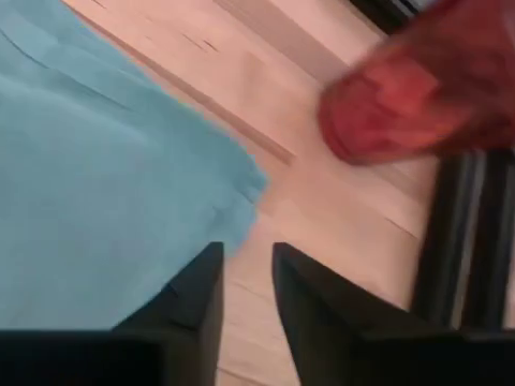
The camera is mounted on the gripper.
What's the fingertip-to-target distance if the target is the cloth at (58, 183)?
~10.1 centimetres
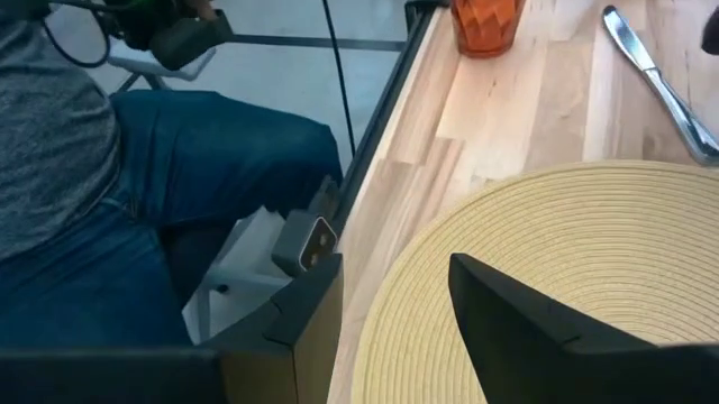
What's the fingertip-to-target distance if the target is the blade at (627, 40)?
~41.0 centimetres
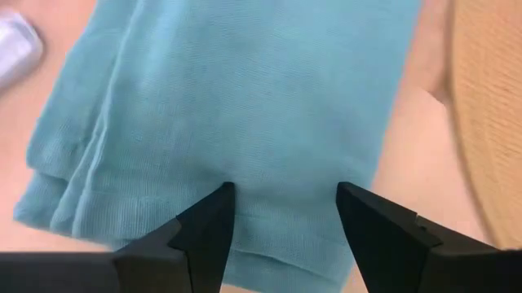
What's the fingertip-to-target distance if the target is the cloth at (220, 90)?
~5.1 centimetres
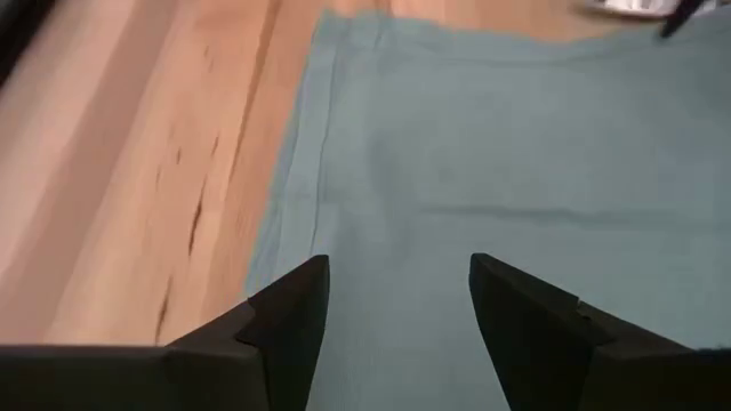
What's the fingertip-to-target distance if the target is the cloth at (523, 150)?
~11.2 centimetres
